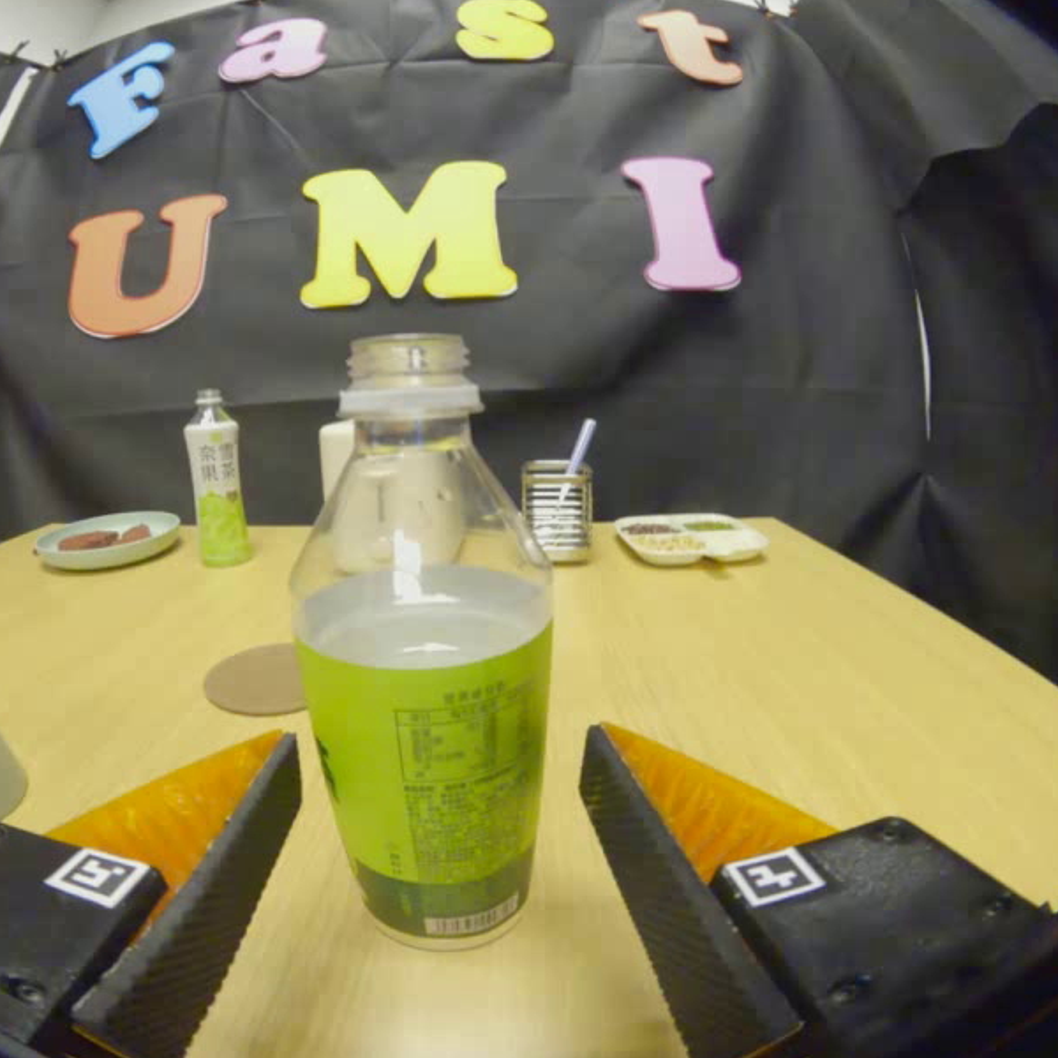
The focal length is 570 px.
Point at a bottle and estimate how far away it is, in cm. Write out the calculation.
Location: (420, 573)
Edges: (297, 641), (549, 641)
Apparent span = 549 - 297 = 252 px
True span ≈ 5.6 cm
Depth = focal length * true span / apparent span = 570 * 5.6 / 252 = 12.7 cm
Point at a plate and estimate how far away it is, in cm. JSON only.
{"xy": [74, 559], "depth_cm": 56.8}
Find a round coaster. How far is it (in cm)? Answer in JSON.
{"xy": [256, 688], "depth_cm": 32.9}
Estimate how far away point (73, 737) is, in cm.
25.4
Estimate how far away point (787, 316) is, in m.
0.705
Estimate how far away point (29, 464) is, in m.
0.828
